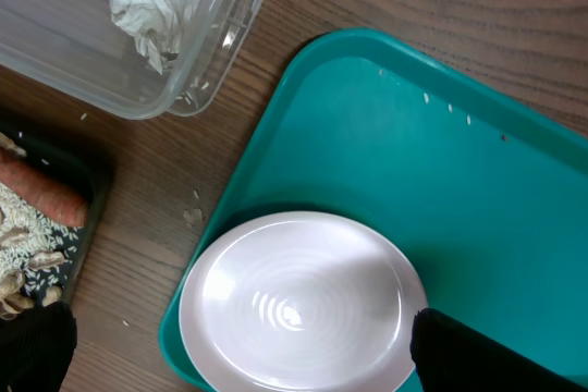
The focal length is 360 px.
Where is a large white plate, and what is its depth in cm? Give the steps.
Pixel: (303, 297)
Edges: (181, 302), (426, 300)
Size in the image = √((426 - 181)² + (302 - 300)²) = 245 px
Physical size ≈ 18.8 cm
Depth = focal length × physical size / size in the image = 360 × 18.8 / 245 = 27.6 cm
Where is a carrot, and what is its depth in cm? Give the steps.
Pixel: (46, 194)
Edges: (6, 185), (20, 160)
Size in the image = √((20 - 6)² + (185 - 160)²) = 29 px
Physical size ≈ 2.1 cm
Depth = focal length × physical size / size in the image = 360 × 2.1 / 29 = 26.1 cm
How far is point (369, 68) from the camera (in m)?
0.23
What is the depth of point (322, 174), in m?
0.26
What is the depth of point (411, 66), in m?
0.23
